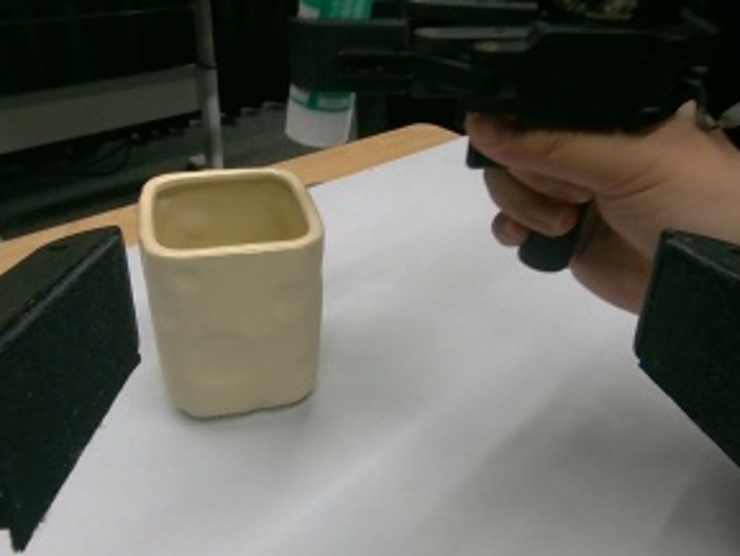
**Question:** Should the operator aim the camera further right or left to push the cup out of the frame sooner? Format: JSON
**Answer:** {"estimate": "right"}

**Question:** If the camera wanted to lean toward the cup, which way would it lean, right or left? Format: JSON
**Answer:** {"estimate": "left"}

